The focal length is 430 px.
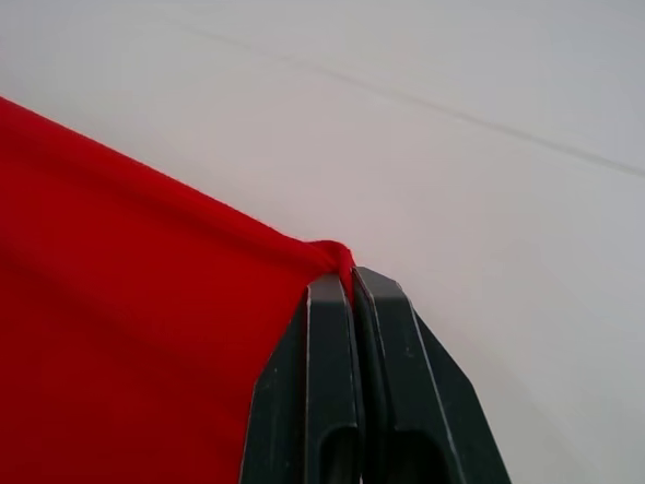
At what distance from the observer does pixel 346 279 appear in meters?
0.09

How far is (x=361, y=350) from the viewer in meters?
0.07

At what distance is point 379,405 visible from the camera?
2.31 inches

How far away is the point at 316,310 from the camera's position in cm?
7.2

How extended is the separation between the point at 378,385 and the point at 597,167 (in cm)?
18.4

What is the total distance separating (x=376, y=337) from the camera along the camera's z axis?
66 mm

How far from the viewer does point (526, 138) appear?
205 millimetres

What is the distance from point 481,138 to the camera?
205mm

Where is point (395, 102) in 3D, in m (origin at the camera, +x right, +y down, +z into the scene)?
(0.038, -0.074, 0.225)

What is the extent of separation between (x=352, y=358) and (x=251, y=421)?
0.67 inches

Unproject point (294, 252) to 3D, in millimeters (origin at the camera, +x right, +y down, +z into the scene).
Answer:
(-7, 3, 110)

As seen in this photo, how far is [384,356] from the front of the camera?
6.3 centimetres

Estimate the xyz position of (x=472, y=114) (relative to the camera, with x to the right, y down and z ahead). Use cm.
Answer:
(7.7, -6.5, 21.8)

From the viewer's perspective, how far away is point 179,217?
0.12m
